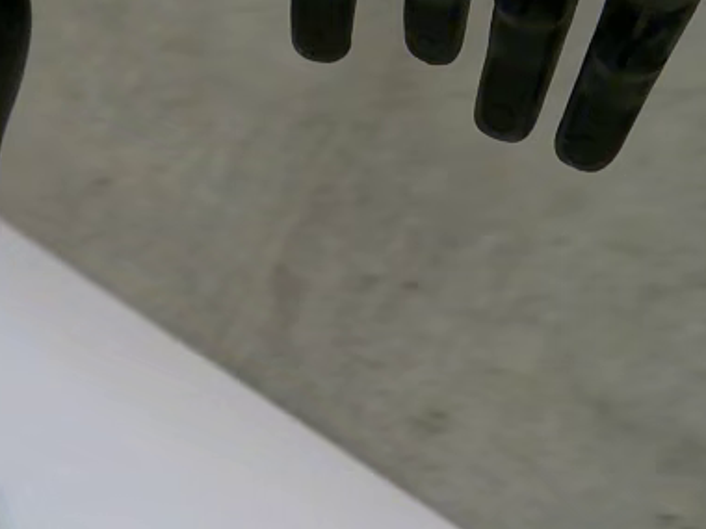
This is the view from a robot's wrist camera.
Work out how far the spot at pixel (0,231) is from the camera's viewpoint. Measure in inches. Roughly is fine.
Around 30 inches.
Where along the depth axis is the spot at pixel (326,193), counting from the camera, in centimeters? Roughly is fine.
Around 69 centimeters.
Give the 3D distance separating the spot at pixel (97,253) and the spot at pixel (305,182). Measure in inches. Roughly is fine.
Around 10 inches.
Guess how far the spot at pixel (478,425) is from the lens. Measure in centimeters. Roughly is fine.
Around 65 centimeters.
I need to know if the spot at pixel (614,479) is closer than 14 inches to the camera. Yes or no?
No.
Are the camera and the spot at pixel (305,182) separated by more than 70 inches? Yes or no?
No.
